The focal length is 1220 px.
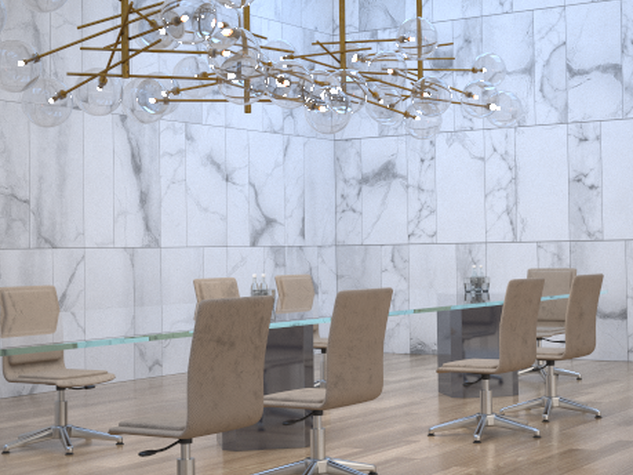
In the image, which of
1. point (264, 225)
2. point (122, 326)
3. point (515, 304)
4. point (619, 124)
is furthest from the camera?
point (264, 225)

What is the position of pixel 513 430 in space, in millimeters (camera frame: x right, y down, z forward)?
(1287, 1255, 7916)

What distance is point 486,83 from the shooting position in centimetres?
878

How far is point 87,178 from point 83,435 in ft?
13.2

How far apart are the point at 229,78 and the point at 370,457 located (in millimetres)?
2296

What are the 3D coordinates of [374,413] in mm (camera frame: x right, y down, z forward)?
(425, 1280, 8915)

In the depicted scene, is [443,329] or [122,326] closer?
[122,326]

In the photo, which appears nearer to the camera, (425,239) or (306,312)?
(306,312)

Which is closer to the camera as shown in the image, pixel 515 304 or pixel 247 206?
pixel 515 304

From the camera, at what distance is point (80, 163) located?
11252mm

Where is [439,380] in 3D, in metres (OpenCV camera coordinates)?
(1.02, 1.18, 10.11)

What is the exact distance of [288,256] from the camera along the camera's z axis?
13761mm

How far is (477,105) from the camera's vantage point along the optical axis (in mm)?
8755

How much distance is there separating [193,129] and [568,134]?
392 cm

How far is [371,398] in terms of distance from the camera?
626cm

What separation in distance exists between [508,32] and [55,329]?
841 centimetres

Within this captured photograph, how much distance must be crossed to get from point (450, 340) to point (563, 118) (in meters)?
4.02

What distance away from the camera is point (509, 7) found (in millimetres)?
13186

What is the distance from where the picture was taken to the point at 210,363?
17.1 ft

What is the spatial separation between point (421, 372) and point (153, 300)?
2.68 m

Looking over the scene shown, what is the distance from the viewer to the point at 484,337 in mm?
9711

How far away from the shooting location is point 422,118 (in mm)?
8598

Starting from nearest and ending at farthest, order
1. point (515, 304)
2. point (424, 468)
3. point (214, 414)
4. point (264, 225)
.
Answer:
point (214, 414), point (424, 468), point (515, 304), point (264, 225)
